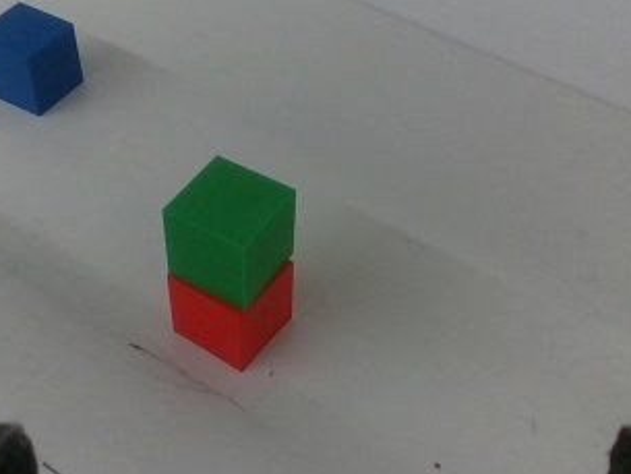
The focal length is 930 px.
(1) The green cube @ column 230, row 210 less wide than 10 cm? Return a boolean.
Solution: True
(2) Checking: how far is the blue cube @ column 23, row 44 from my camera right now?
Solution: Approximately 64.4 cm.
